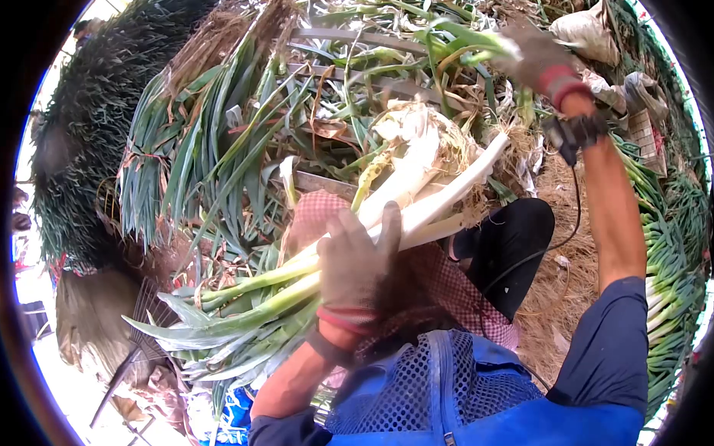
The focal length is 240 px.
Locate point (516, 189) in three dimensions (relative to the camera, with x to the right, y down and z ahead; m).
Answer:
(0.633, -0.137, 0.777)

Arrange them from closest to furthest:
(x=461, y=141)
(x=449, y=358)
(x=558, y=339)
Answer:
1. (x=449, y=358)
2. (x=461, y=141)
3. (x=558, y=339)

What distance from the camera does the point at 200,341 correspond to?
0.838 feet

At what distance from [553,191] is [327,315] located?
900 millimetres

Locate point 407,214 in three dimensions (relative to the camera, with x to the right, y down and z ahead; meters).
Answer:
(0.065, -0.010, 0.294)

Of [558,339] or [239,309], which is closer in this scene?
[239,309]

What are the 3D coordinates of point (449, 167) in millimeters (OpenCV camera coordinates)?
(131, -80, 311)

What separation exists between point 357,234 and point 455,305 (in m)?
0.259

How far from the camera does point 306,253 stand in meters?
0.331

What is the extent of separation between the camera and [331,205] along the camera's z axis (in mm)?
354

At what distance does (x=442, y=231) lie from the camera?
31.2 cm

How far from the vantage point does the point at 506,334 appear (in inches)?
14.06

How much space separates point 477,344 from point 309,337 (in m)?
0.208

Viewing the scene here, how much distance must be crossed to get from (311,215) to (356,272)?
0.427 ft

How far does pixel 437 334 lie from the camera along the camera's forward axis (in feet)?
0.755

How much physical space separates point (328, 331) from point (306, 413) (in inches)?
5.36

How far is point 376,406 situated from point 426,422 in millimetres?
54

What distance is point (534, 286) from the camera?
2.112ft

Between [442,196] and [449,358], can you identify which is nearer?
[449,358]

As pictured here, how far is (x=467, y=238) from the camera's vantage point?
595 millimetres

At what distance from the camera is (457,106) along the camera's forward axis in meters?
0.518

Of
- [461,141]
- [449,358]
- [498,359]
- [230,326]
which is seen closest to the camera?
[449,358]
